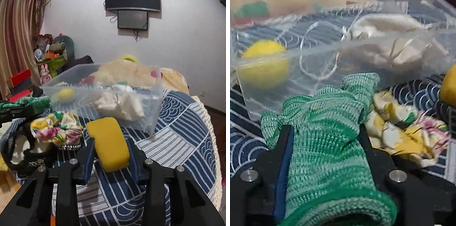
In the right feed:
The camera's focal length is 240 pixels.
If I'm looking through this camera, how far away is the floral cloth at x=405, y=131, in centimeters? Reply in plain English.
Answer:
Relative to the camera, the floral cloth at x=405, y=131 sits at a depth of 15.3 cm.
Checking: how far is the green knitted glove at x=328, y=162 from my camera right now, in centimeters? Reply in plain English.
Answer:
The z-distance from the camera to the green knitted glove at x=328, y=162 is 9.1 cm.
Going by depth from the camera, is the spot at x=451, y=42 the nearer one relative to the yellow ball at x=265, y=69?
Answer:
No.
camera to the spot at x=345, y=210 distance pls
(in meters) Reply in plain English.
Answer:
In this image, the depth of the spot at x=345, y=210 is roughly 0.071 m.
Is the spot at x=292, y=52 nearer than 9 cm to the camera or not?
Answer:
No.
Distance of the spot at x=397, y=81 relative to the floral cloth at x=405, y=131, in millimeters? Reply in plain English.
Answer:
A straight line from the floral cloth at x=405, y=131 to the spot at x=397, y=81 would be 109 mm long.
